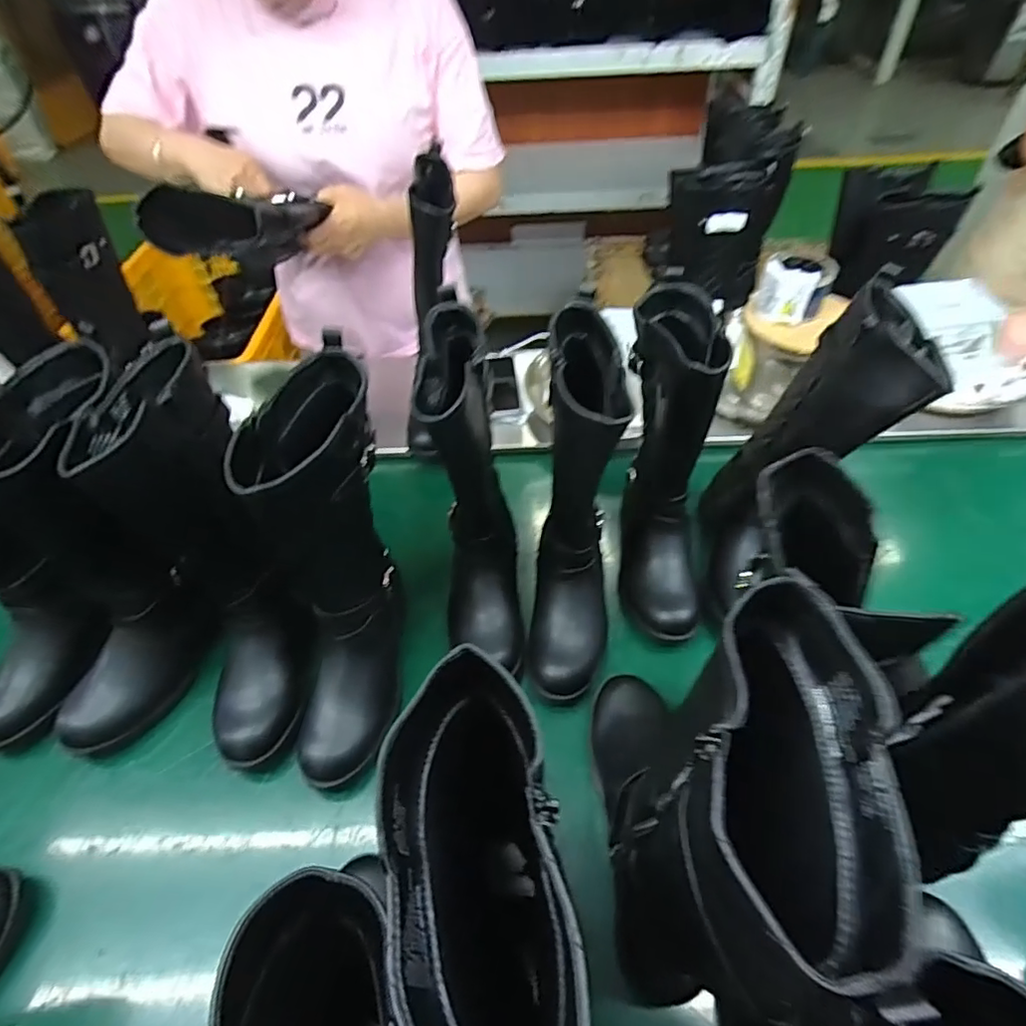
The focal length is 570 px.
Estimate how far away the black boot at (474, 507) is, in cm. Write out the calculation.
Opposite edges: (447, 289), (506, 669)
Physical span ~ 38.0 cm
Apparent span = sqrt((506 - 447)**2 + (669 - 289)**2) = 385 px
Depth = focal length * physical span / apparent span = 570 * 38.0 / 385 = 56.3 cm
